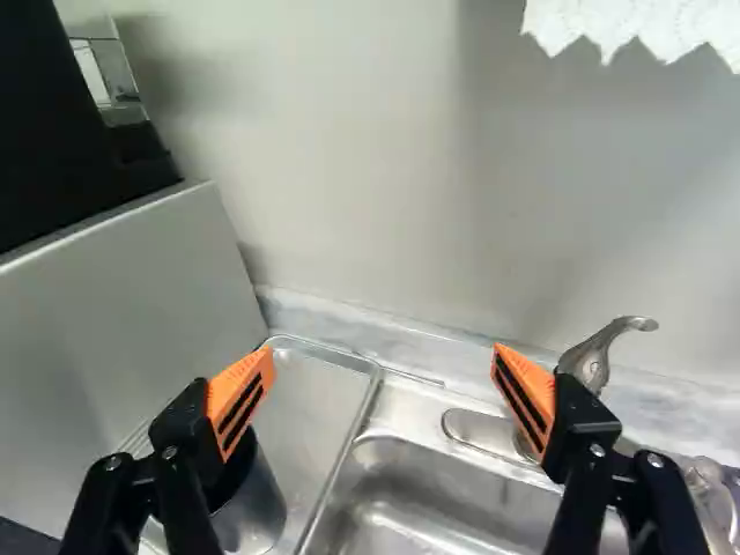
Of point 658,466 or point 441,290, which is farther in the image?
point 441,290

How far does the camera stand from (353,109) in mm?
323

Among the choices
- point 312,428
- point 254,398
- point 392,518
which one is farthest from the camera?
point 392,518

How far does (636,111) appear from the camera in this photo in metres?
0.246

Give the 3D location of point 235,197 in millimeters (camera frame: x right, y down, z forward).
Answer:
(-239, -153, 456)

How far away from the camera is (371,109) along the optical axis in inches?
12.45

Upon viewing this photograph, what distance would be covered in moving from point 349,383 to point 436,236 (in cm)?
29.2

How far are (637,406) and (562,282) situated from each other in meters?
0.230

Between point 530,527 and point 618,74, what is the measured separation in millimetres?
581

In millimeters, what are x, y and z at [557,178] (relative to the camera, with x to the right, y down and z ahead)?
(192, -120, 297)

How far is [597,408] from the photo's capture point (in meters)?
0.112

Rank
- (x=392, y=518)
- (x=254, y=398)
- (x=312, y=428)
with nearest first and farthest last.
(x=254, y=398)
(x=312, y=428)
(x=392, y=518)

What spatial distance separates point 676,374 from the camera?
1.255ft

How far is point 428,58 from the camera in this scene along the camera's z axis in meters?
0.275

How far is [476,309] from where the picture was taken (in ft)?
1.408

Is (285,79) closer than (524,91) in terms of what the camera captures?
No

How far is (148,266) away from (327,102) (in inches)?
10.95

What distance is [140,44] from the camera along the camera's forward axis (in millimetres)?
355

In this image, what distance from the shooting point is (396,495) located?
49.0 cm

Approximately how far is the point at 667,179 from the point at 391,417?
448mm

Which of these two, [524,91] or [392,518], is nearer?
[524,91]

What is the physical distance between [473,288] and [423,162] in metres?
0.190

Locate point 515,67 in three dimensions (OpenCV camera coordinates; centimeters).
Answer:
(12.8, -21.1, 25.8)
